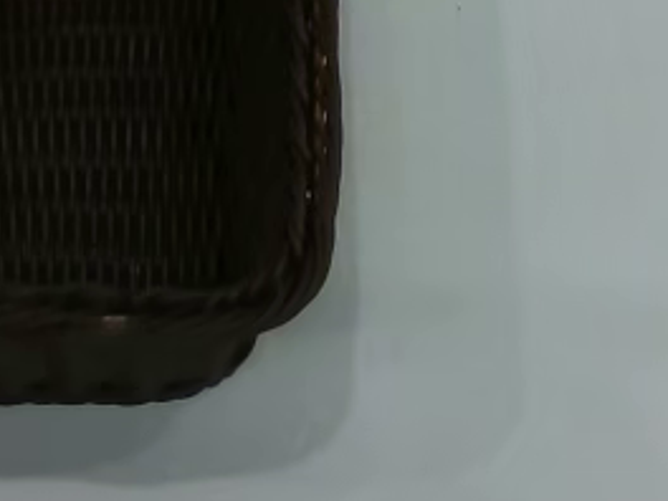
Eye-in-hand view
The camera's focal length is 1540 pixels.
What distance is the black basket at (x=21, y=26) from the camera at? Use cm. 63.4 cm
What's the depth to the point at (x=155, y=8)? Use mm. 642 mm
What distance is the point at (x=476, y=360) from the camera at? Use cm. 56.8 cm
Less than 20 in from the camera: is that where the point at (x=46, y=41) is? no
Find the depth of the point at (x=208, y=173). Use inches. 23.5 in
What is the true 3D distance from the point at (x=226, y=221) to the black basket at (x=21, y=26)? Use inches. 5.1 in
